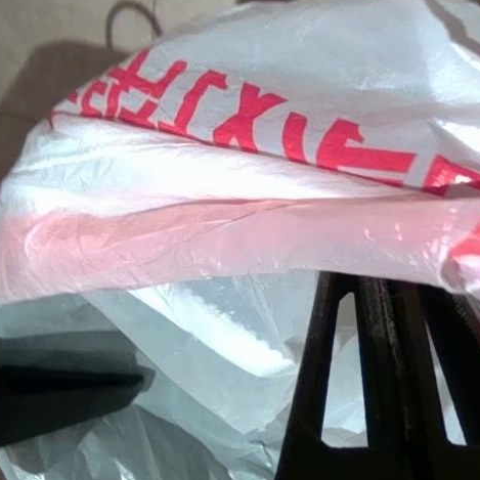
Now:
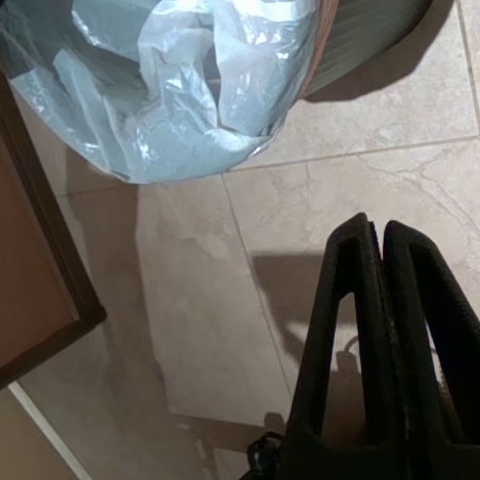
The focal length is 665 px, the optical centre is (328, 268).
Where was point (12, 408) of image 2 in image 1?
out of view
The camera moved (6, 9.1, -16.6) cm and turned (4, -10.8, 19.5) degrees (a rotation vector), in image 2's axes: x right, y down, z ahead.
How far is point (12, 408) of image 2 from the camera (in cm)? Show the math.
In image 1: out of view, so can't triangulate
Depth ≈ 116.5 cm
